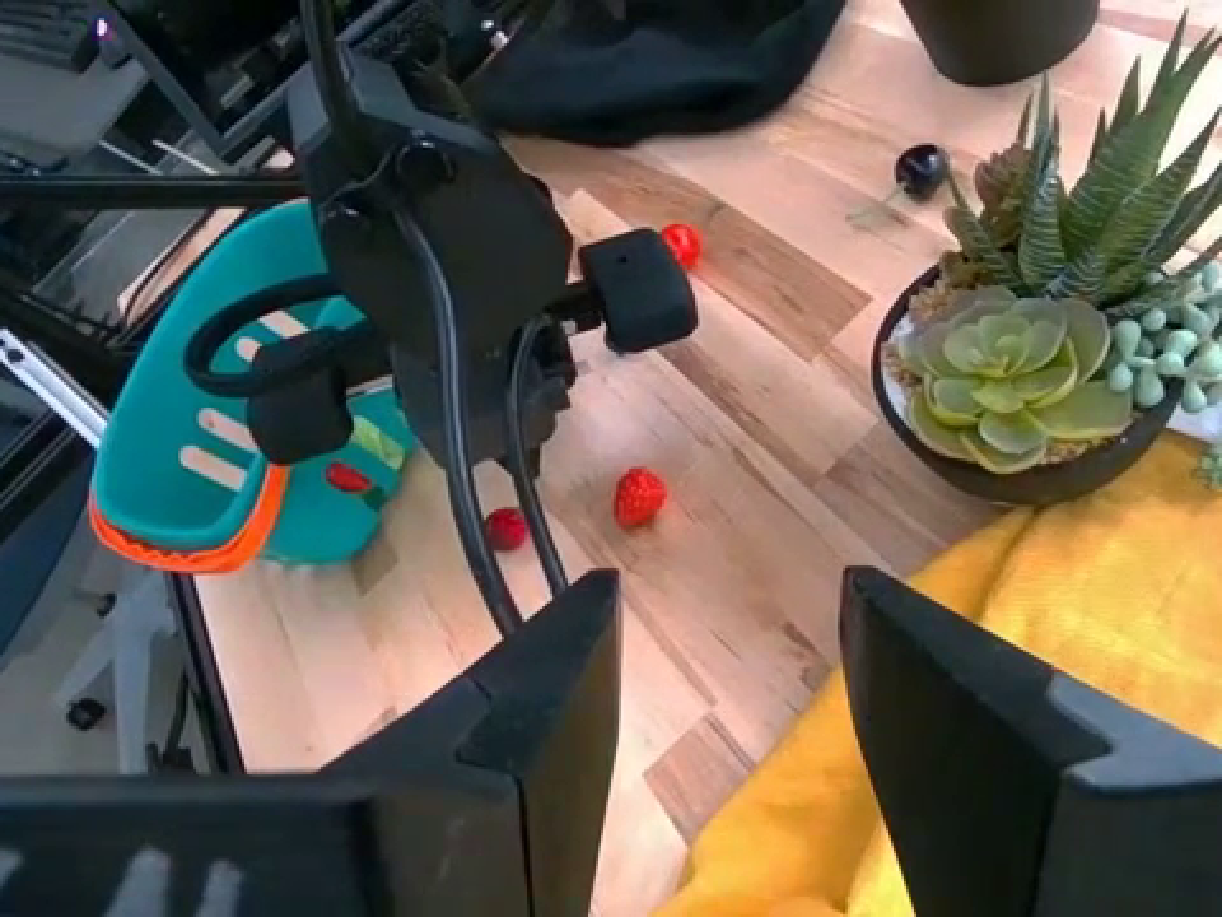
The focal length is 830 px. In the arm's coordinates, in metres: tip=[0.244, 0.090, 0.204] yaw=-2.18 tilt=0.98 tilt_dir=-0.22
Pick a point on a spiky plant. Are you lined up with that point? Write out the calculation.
Spiky plant: pixel (1057, 243)
Spot straight below the gripper: (1010, 801)
Error right in the image: about 0.056 m
Error up in the image: about 0.143 m
Image right, in the arm's axes = (cos(yaw), sin(yaw)) = (cos(-2.18), sin(-2.18)) = (-0.572, -0.820)
Image up, in the arm's axes = (-sin(yaw), cos(yaw)) = (0.820, -0.572)
Move = error right * image right + error up * image up = 0.056 * (-0.572, -0.820) + 0.143 * (0.820, -0.572) = (0.085, -0.128) m
Goal = tip + move = (0.244, 0.090) + (0.085, -0.128) = (0.329, -0.038) m
Length of the move = sqrt(0.085^2 + (-0.128)^2) = 0.154 m
Lined up (within 0.02 m)? 0.154 >= 0.02, so no
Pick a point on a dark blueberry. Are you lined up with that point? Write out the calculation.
Dark blueberry: pixel (920, 164)
Spot straight below the gripper: (1010, 801)
Error right in the image: about 0.017 m (measured parallel to the ground, though from here the point appears left of the landing spot)
Error up in the image: about 0.279 m
Image right, in the arm's axes = (cos(yaw), sin(yaw)) = (cos(-2.18), sin(-2.18)) = (-0.572, -0.820)
Image up, in the arm's axes = (-sin(yaw), cos(yaw)) = (0.820, -0.572)
Move = error right * image right + error up * image up = 0.017 * (-0.572, -0.820) + 0.279 * (0.820, -0.572) = (0.219, -0.174) m
Goal = tip + move = (0.244, 0.090) + (0.219, -0.174) = (0.463, -0.084) m
Length of the move = sqrt(0.219^2 + (-0.174)^2) = 0.280 m
Lined up (within 0.02 m)? 0.280 >= 0.02, so no
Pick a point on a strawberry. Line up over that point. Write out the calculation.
Strawberry: pixel (642, 492)
Spot straight below the gripper: (1010, 801)
Error right in the image: about -0.132 m
Error up in the image: about 0.138 m
Image right, in the arm's axes = (cos(yaw), sin(yaw)) = (cos(-2.18), sin(-2.18)) = (-0.572, -0.820)
Image up, in the arm's axes = (-sin(yaw), cos(yaw)) = (0.820, -0.572)
Move = error right * image right + error up * image up = -0.132 * (-0.572, -0.820) + 0.138 * (0.820, -0.572) = (0.189, 0.029) m
Goal = tip + move = (0.244, 0.090) + (0.189, 0.029) = (0.433, 0.119) m
Length of the move = sqrt(0.189^2 + 0.029^2) = 0.191 m
Lined up before moving (within 0.02 m)? 0.191 >= 0.02, so no
